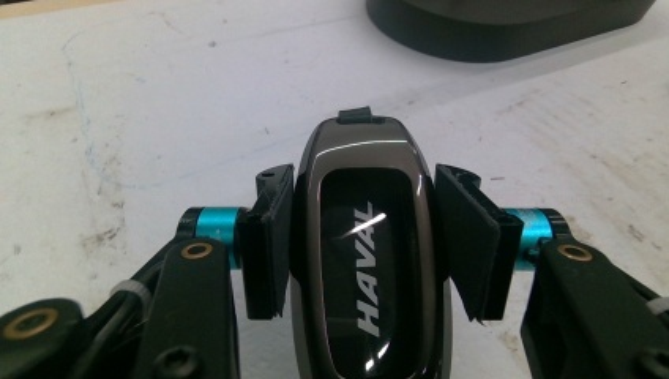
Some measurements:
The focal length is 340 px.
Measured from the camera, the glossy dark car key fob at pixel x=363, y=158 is one hundred millimetres away.
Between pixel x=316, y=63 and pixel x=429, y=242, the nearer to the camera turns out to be pixel x=429, y=242.
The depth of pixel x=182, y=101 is two hundred eleven millimetres.
